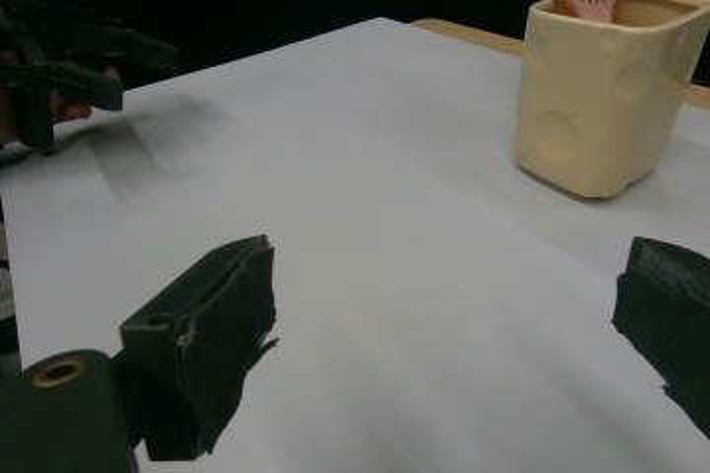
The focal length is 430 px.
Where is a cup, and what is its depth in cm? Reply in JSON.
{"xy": [610, 95], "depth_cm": 22.9}
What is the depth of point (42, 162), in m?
0.378
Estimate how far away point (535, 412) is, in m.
0.180
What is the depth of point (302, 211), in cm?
29.7
